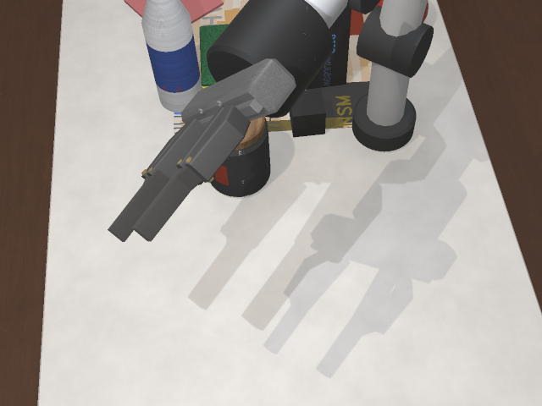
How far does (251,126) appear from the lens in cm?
85.9

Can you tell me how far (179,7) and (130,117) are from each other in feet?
0.617

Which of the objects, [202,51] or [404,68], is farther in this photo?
[202,51]

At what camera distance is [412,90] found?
102.6 cm

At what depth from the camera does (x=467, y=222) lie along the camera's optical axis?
0.908 meters

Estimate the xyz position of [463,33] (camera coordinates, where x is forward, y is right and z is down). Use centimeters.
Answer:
(223.1, 57.1, -50.3)

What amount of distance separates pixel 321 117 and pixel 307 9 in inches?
16.80

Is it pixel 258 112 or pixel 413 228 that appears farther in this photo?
pixel 413 228

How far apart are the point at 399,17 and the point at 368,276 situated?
293mm

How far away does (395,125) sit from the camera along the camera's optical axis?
0.948m

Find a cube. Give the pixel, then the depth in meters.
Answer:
(308, 114), 0.953 meters

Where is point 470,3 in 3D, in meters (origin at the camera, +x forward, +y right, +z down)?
(2.298, 0.609, -0.609)

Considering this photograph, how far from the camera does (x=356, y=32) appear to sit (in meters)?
1.088

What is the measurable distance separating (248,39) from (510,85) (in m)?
1.747

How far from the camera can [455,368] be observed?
809 mm

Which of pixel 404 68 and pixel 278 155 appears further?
pixel 278 155

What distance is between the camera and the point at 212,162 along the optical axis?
18.88 inches

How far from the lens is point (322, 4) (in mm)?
556
